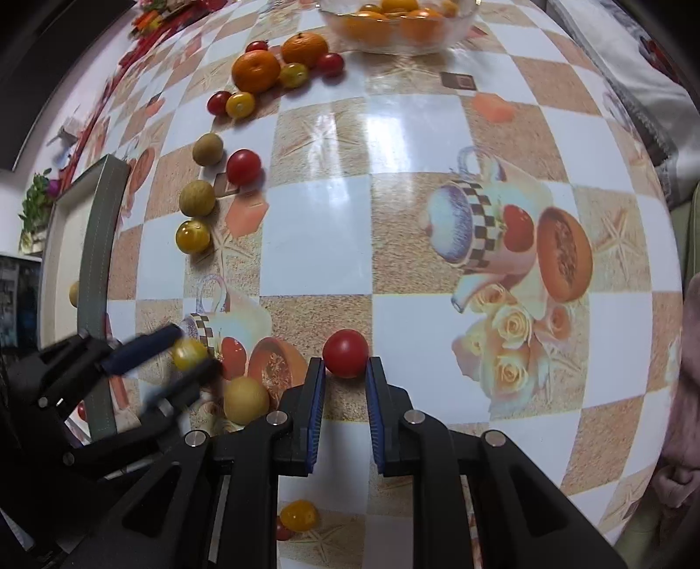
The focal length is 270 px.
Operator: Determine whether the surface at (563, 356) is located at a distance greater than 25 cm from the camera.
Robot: No.
